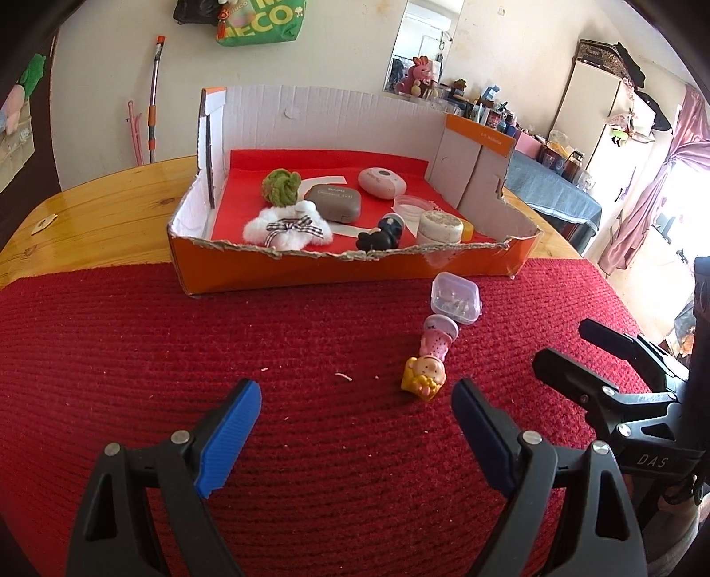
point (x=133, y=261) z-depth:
0.160 m
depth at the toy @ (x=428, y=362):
0.127 m
